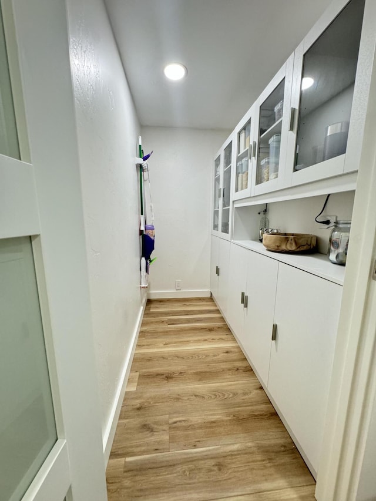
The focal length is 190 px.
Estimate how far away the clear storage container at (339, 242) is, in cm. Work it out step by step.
Endpoints: (341, 221), (336, 264)
Actual span ~ 20.4 cm
Span in pixels = sqrt((341 - 336)**2 + (264 - 221)**2) = 43 px
Depth = focal length * actual span / span in pixels = 190 * 20.4 / 43 = 90.1 cm
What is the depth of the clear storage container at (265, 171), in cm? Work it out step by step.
Endpoints: (264, 158), (264, 182)
Actual span ~ 16.7 cm
Span in pixels = 182 - 158 = 24 px
Depth = focal length * actual span / span in pixels = 190 * 16.7 / 24 = 132.2 cm
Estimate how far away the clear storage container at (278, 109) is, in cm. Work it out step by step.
Endpoints: (279, 102), (277, 120)
Actual span ~ 11.2 cm
Span in pixels = sqrt((279 - 277)**2 + (120 - 102)**2) = 18 px
Depth = focal length * actual span / span in pixels = 190 * 11.2 / 18 = 118.2 cm
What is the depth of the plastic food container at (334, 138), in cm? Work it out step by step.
Endpoints: (337, 122), (333, 157)
Actual span ~ 14.7 cm
Span in pixels = sqrt((337 - 333)**2 + (157 - 122)**2) = 35 px
Depth = focal length * actual span / span in pixels = 190 * 14.7 / 35 = 79.8 cm
